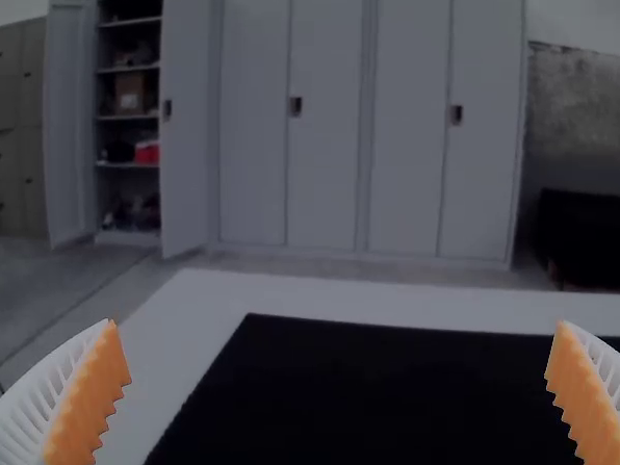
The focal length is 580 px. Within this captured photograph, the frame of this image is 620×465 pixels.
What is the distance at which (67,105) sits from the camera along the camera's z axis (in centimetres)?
349.6

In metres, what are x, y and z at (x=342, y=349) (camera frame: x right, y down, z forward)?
(0.049, 0.176, 0.857)

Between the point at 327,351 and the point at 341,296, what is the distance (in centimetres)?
26.4

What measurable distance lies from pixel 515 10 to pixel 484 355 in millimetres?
2915

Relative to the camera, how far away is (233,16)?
134.57 inches

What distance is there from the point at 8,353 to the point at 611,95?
4.012m

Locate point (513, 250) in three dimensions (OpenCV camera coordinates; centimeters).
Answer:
(129.4, 11.0, 348.0)

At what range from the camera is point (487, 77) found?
3228 millimetres

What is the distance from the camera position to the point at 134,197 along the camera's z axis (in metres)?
4.243

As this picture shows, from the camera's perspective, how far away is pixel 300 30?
337.2cm

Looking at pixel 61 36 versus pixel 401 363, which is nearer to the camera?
pixel 401 363

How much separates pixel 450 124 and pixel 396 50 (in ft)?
1.836

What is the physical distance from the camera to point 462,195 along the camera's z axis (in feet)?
11.235

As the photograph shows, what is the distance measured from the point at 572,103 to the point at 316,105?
5.784 ft

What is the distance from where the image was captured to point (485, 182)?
11.080ft

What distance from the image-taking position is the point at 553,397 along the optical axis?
693mm

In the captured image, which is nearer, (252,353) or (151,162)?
(252,353)

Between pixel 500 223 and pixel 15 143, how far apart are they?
360.3 centimetres

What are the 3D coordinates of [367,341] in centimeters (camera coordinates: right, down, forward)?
(9.0, 17.1, 88.5)

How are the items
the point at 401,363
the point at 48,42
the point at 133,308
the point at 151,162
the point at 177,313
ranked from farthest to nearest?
the point at 151,162 → the point at 48,42 → the point at 133,308 → the point at 177,313 → the point at 401,363

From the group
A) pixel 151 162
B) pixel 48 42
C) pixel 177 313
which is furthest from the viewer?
pixel 151 162

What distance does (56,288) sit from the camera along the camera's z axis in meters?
3.060

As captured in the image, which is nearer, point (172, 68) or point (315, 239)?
point (172, 68)
